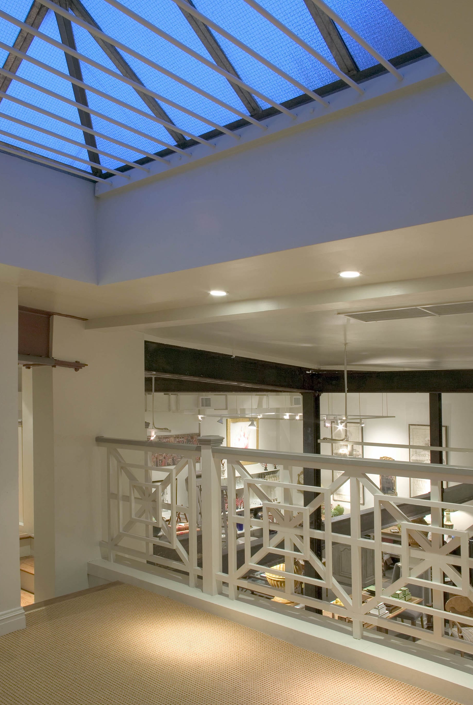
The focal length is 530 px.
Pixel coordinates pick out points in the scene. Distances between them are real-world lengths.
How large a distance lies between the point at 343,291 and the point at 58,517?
2600 mm

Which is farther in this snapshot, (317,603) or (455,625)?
(455,625)

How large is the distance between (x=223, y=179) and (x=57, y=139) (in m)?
0.94

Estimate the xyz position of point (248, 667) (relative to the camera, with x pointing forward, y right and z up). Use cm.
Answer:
(258, 6, -153)

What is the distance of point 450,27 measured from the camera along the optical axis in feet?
3.11

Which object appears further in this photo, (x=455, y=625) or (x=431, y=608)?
(x=455, y=625)

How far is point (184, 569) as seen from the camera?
3412 mm

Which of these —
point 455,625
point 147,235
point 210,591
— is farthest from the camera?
point 455,625

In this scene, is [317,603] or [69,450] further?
[69,450]

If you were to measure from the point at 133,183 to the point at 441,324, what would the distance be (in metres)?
2.85

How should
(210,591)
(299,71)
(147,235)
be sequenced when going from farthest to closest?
(210,591), (147,235), (299,71)

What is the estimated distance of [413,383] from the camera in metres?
7.60

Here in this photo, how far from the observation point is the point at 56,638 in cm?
294

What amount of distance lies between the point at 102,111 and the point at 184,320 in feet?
5.07

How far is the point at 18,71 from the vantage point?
2.40 metres

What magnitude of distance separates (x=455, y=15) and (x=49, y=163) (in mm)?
2254

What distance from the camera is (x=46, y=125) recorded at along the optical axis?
264 centimetres

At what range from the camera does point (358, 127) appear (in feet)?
6.74

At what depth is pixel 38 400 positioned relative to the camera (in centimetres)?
400

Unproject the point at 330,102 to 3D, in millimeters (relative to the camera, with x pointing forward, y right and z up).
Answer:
(2112, 371, 986)

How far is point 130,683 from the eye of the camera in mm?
2446

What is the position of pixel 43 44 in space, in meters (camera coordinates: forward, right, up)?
(2.34, -0.85, 1.35)

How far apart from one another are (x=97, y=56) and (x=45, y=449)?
2.69 m
